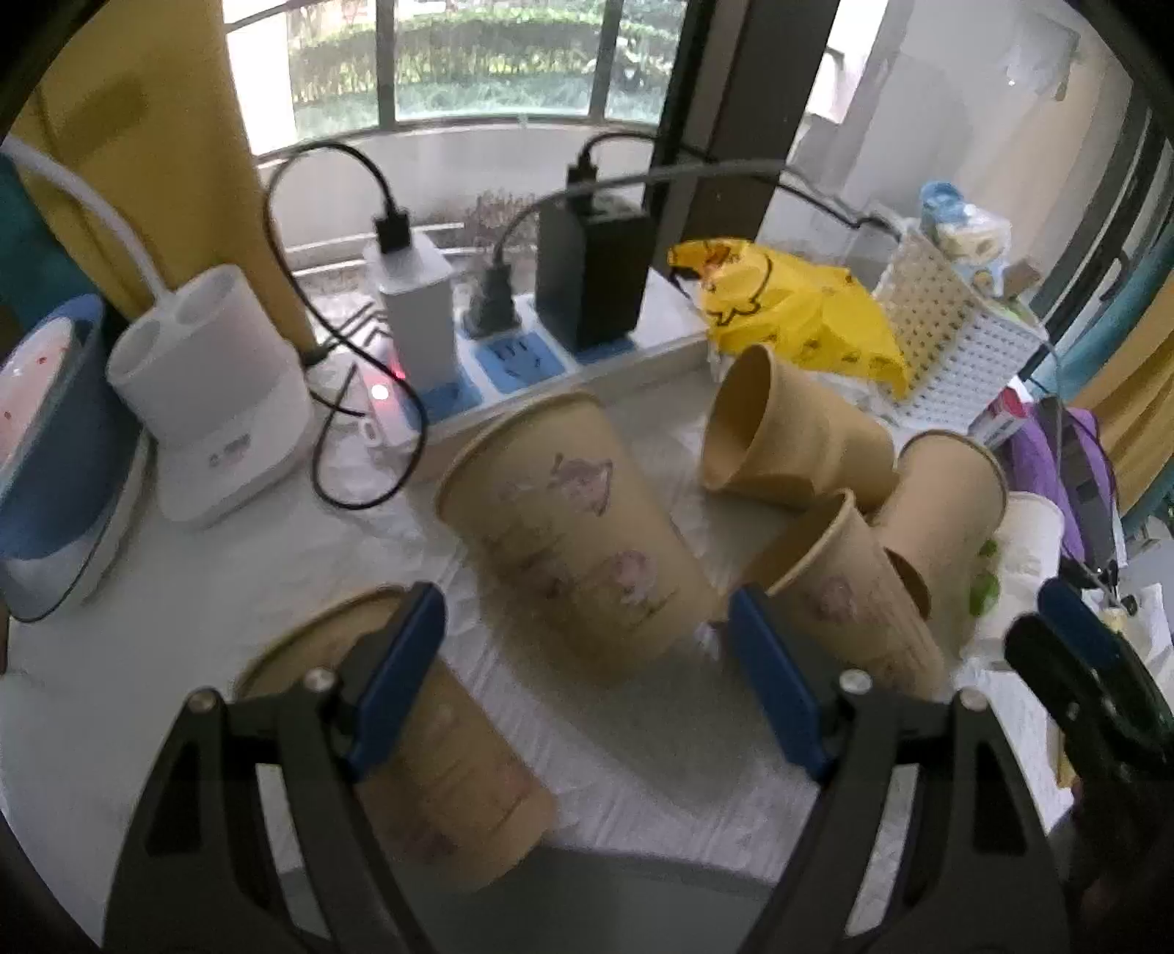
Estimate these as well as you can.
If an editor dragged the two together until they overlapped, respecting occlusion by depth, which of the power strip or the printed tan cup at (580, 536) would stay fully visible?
The printed tan cup
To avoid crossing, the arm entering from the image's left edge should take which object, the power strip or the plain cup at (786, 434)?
The power strip
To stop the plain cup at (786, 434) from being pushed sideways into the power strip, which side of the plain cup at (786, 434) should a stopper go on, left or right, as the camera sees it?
Left
